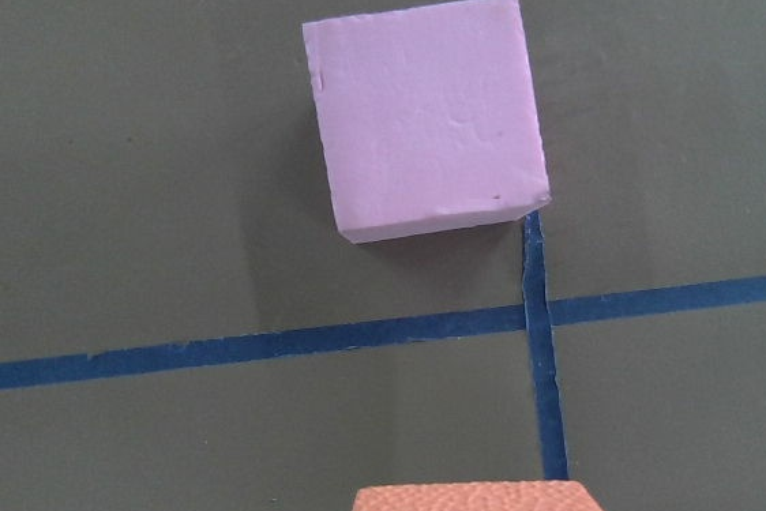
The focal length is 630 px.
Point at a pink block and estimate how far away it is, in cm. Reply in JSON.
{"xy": [428, 121], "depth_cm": 17.9}
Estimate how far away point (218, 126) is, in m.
0.234
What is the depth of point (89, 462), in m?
0.233
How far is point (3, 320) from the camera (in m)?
0.230
